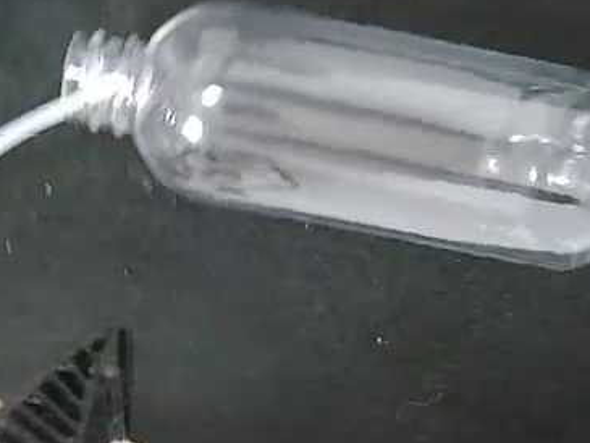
deeper object, the spot at pixel (29, 227) vs the spot at pixel (201, 424): the spot at pixel (201, 424)
deeper object, the spot at pixel (88, 319) vs the spot at pixel (4, 419): the spot at pixel (88, 319)
the spot at pixel (204, 411) z distance from camera: 0.228 meters
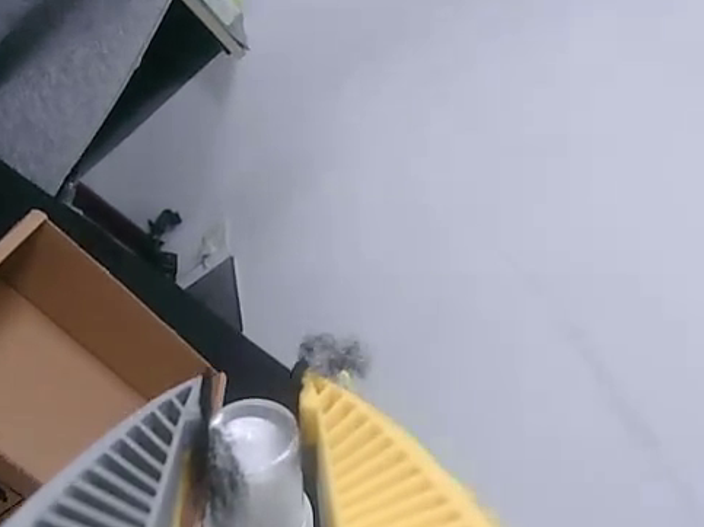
deeper object, the spot at pixel (602, 460) vs the spot at pixel (330, 255): the spot at pixel (330, 255)
deeper object, the spot at pixel (432, 369) vs the spot at pixel (10, 299): the spot at pixel (432, 369)
the spot at pixel (123, 54) z distance from camera: 0.618 meters
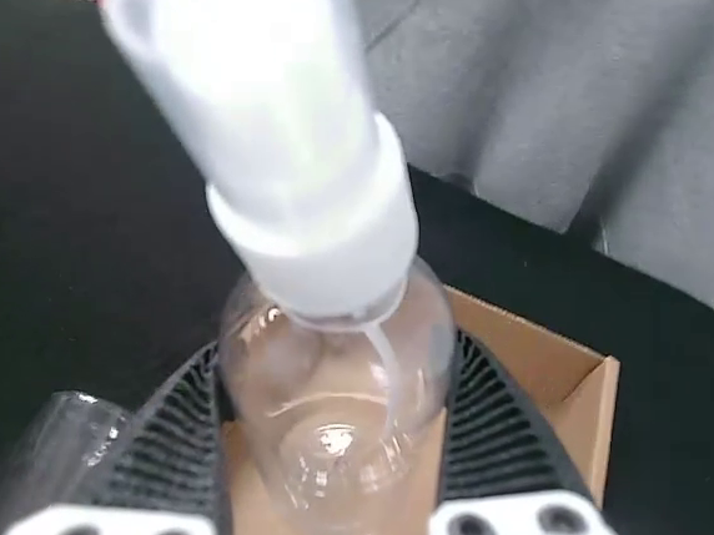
deeper object, the spot at pixel (142, 423) vs the spot at pixel (0, 200): the spot at pixel (0, 200)
the spot at pixel (472, 266) z distance from camera: 0.330 meters
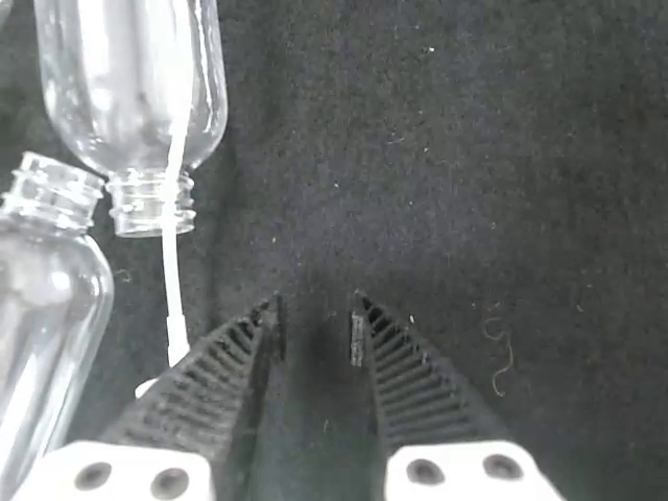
the spot at pixel (149, 173) z distance from camera: 0.105 meters
